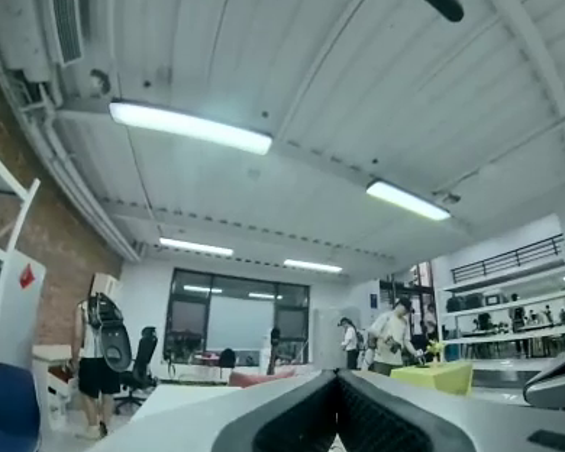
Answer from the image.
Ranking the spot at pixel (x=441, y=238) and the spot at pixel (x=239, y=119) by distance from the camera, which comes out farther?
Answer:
the spot at pixel (x=441, y=238)
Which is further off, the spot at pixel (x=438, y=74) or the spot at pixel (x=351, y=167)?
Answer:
the spot at pixel (x=351, y=167)
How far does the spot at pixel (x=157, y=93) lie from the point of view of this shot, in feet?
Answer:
5.5 ft
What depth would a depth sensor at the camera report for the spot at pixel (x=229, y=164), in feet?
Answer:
8.0 ft
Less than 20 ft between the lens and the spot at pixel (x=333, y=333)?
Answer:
yes
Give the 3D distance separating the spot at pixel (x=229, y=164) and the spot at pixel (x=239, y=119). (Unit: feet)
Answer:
2.0 ft
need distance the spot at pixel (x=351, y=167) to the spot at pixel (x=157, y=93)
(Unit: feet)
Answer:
6.3 ft
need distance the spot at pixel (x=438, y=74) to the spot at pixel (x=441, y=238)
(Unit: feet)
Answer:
9.6 ft
